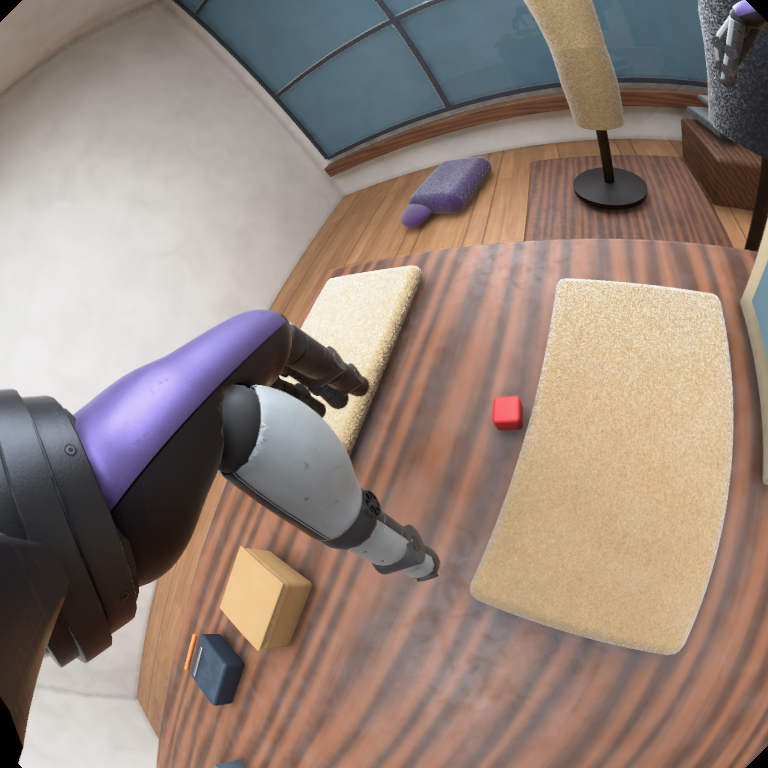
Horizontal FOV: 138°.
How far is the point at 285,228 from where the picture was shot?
2.855 metres

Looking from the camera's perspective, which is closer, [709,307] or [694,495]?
[694,495]

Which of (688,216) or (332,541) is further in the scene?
(688,216)

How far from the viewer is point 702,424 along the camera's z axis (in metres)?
0.213

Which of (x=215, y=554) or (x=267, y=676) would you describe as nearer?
(x=267, y=676)

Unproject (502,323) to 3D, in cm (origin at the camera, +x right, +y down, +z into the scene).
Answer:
(17.9, -9.1, 45.2)

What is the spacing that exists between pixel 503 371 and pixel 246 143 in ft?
11.005

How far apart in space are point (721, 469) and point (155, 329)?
2843mm

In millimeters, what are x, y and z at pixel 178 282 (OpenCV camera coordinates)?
(-1658, -819, 2106)

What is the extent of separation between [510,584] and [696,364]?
322 mm

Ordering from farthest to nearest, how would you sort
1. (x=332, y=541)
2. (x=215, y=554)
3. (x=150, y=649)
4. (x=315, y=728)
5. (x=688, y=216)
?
(x=150, y=649)
(x=688, y=216)
(x=215, y=554)
(x=315, y=728)
(x=332, y=541)

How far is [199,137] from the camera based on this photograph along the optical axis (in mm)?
1903

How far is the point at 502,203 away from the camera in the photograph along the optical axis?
184.3 cm

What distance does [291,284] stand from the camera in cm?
284.3

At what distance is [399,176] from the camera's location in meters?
2.902

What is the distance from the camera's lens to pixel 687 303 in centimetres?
26.6

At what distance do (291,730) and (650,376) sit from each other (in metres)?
0.726

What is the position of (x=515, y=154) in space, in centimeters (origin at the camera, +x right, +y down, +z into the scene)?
(113.3, -197.8, 207.8)

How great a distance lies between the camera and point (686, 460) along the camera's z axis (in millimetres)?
212

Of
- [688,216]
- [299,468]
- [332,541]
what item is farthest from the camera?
[688,216]

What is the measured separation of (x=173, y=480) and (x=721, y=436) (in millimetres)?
432

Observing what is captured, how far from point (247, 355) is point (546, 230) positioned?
5.525 ft

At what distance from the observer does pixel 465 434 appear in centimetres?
40.4
